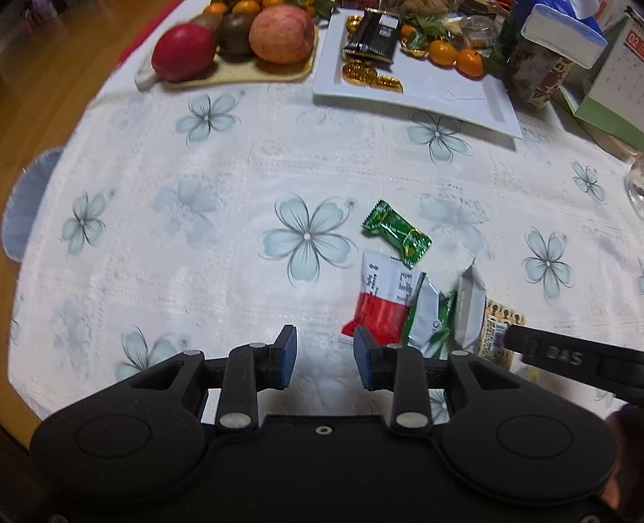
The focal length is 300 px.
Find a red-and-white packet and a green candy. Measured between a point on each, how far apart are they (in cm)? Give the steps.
Red-and-white packet: at (380, 301), depth ~ 22.8 cm
Green candy: at (396, 232), depth ~ 24.0 cm
Difference in the image plane ~ 5.7 cm
Depth difference = 24.0 - 22.8 = 1.2 cm
Total distance = sqrt(difference in the image plane**2 + depth difference**2) = sqrt(5.7**2 + 1.2**2) = 5.8 cm
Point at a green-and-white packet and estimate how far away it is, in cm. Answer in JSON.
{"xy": [429, 322], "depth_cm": 19.8}
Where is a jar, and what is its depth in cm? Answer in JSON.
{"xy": [539, 76], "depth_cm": 26.0}
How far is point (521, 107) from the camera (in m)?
0.32
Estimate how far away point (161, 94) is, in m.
0.30
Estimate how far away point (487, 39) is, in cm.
28.1
